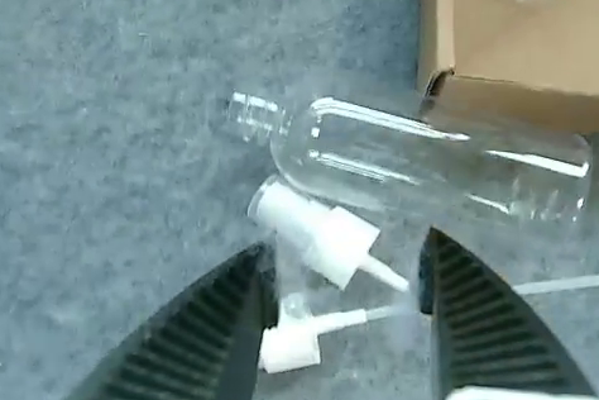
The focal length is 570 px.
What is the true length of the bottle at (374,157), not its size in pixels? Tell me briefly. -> The length of the bottle at (374,157) is about 13.1 cm.
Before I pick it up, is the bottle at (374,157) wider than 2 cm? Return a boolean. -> True
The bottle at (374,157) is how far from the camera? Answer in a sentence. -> Measured from the camera, the bottle at (374,157) is 20.6 cm away.
